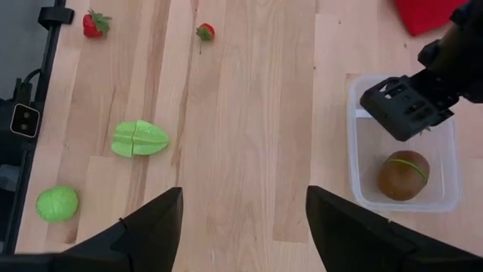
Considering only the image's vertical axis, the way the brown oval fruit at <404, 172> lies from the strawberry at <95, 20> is down.
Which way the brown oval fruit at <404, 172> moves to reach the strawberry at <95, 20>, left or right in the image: left.
